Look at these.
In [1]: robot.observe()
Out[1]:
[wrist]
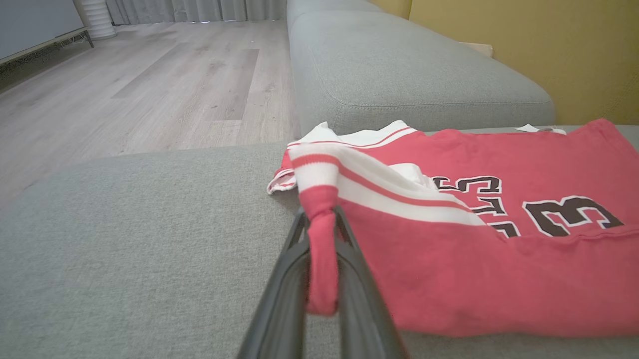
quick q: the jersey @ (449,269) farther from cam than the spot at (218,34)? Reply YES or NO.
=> NO
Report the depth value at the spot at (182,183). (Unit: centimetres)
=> around 23.5 centimetres
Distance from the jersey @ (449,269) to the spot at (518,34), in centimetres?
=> around 86.9 centimetres
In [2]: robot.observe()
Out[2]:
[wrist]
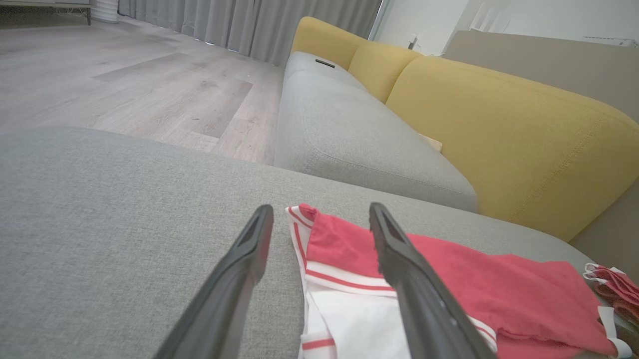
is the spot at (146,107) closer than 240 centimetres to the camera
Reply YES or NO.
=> YES
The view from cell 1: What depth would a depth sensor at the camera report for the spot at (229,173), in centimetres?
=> around 24.8 centimetres
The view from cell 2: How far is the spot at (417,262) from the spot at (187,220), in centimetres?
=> around 20.0 centimetres
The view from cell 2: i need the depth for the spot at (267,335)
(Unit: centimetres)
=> around 15.5 centimetres
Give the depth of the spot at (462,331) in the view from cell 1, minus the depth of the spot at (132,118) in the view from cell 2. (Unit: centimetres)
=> -88.7 centimetres
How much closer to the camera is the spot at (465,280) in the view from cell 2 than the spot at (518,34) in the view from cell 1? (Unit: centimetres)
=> 42.5 centimetres
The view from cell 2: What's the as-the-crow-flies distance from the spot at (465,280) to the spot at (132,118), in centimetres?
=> around 127.5 centimetres
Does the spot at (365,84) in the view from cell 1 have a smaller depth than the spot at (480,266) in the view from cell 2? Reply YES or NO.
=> NO
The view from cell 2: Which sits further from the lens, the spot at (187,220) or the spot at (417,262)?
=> the spot at (187,220)
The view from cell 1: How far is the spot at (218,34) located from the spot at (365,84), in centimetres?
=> around 253.6 centimetres
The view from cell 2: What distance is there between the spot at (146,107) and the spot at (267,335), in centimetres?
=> around 134.2 centimetres
